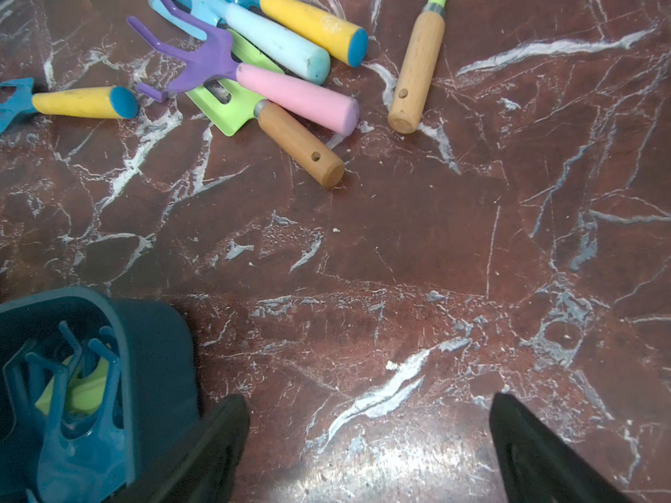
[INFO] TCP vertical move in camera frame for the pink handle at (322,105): up
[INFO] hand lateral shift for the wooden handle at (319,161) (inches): left by 1.4
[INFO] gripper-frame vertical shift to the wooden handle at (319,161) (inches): up by 1.9
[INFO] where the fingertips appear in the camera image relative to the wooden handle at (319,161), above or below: below
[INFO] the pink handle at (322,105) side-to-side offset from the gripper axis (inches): left by 1.4
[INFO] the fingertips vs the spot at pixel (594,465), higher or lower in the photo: higher
